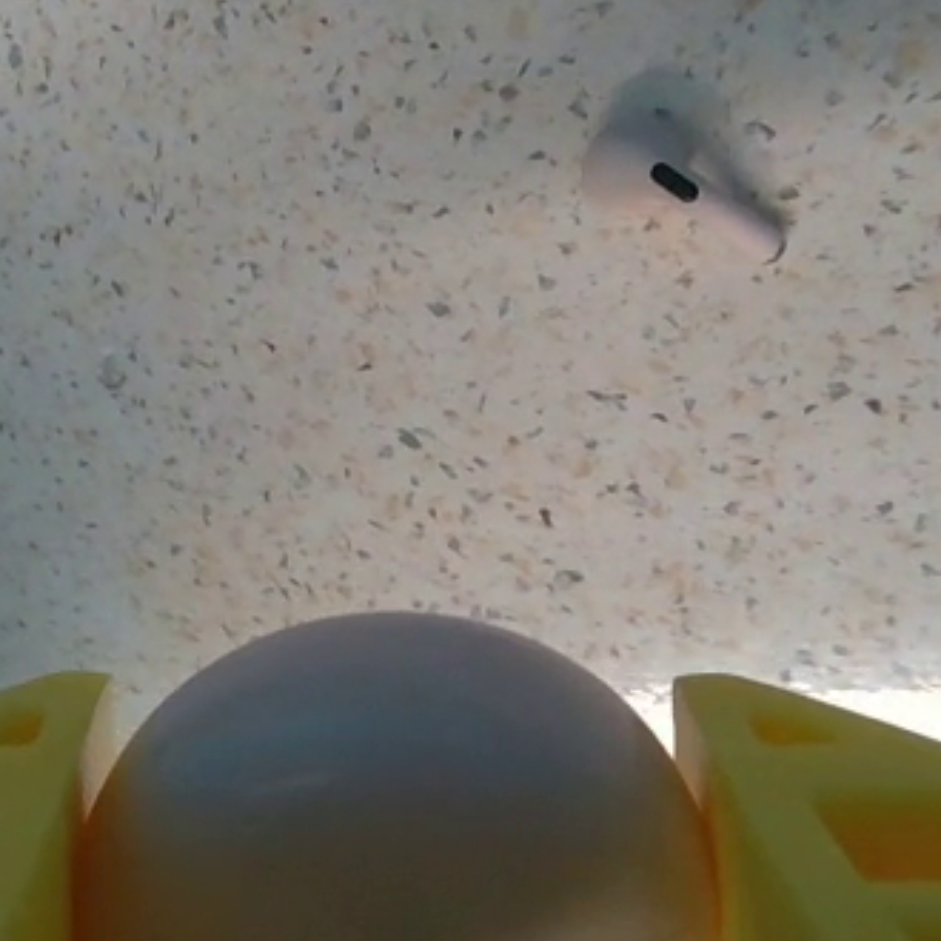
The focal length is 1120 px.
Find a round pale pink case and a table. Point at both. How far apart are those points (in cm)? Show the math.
Round pale pink case: pixel (394, 751), depth ≈ 8.0 cm
Table: pixel (38, 52), depth ≈ 23.5 cm
Difference across the image ≈ 11.4 cm
Depth difference = 23.5 - 8.0 = 15.5 cm
Total distance = √(difference across the image² + depth difference²) = √(11.4² + 15.5²) = 19.2 cm
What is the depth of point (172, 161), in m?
0.225
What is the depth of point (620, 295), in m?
0.187
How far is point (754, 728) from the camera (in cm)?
7.9
